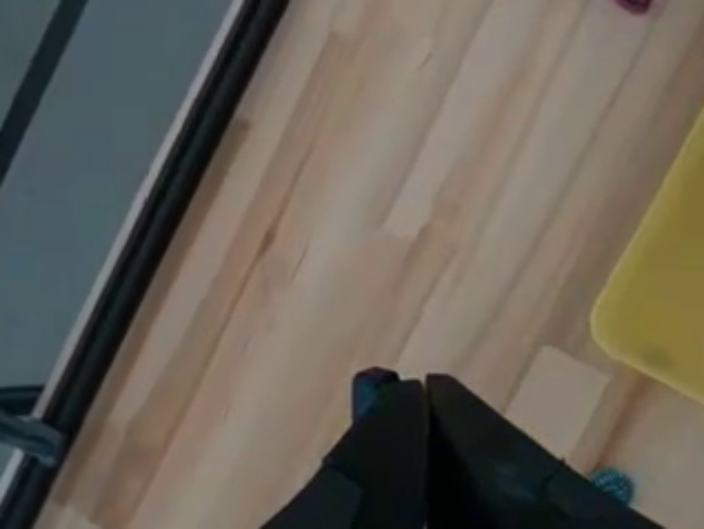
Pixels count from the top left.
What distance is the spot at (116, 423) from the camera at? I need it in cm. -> 49.3
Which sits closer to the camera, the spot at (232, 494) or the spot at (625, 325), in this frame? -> spot at (625, 325)
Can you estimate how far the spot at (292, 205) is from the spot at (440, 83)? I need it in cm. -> 12.3
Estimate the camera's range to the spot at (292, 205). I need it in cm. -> 47.4
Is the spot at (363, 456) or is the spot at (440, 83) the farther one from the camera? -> spot at (440, 83)
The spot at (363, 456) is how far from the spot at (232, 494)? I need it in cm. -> 41.3
